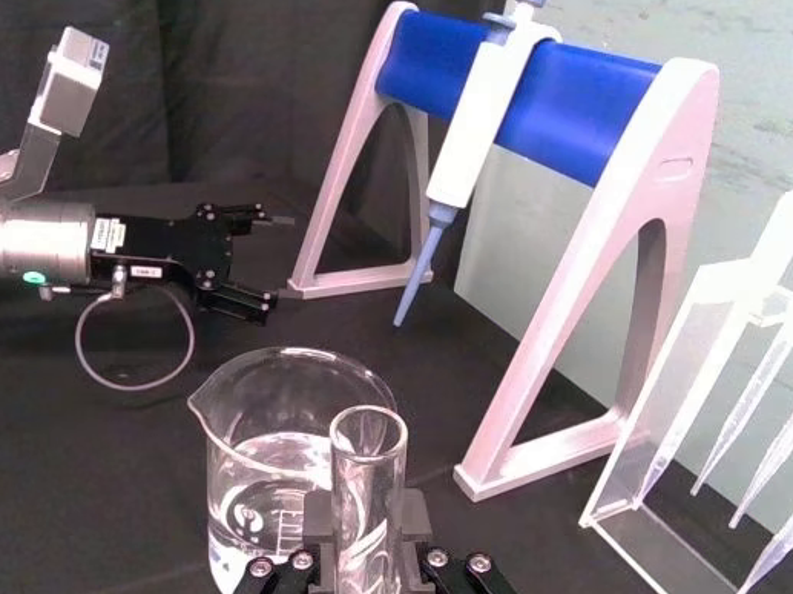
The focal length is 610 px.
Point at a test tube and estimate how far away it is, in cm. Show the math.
Location: (368, 436)
Edge pixels: (333, 518), (401, 518)
Apparent size = 401 − 333 = 68 px
Physical size ≈ 1.6 cm
Distance from the camera = focal length × physical size / apparent size = 610 × 1.6 / 68 = 14.4 cm
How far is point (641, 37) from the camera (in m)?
0.711
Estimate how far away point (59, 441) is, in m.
0.414
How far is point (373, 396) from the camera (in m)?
0.307
